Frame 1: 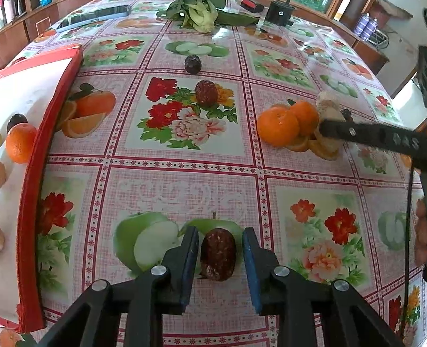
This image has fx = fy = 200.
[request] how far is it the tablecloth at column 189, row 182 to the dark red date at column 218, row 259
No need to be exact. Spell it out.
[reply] six centimetres
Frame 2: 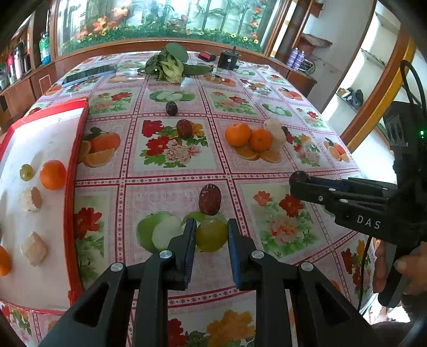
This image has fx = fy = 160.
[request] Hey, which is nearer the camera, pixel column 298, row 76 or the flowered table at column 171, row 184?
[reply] the flowered table at column 171, row 184
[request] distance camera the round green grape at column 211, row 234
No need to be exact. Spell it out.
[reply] eleven centimetres
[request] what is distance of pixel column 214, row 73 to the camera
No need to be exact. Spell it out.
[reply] forty centimetres
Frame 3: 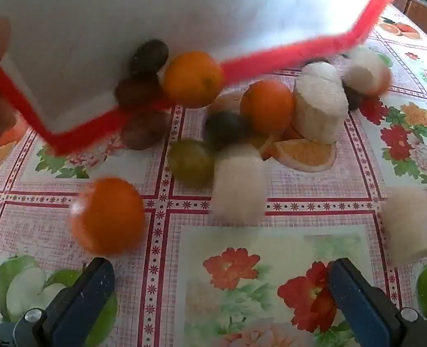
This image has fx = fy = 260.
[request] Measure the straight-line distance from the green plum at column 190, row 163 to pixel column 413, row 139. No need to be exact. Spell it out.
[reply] seventeen centimetres
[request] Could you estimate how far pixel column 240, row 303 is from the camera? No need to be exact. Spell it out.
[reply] ten centimetres
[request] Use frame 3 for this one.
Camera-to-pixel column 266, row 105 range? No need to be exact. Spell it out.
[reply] thirteen centimetres
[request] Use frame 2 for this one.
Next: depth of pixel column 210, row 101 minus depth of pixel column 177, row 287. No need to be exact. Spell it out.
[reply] twenty-two centimetres
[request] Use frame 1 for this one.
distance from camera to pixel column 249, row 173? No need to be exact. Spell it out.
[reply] sixteen centimetres
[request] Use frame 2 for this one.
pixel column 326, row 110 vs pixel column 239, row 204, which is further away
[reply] pixel column 326, row 110
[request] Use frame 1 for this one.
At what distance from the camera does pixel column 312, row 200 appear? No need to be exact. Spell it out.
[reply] sixteen centimetres
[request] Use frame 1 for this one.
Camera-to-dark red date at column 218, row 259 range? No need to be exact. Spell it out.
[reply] eleven centimetres
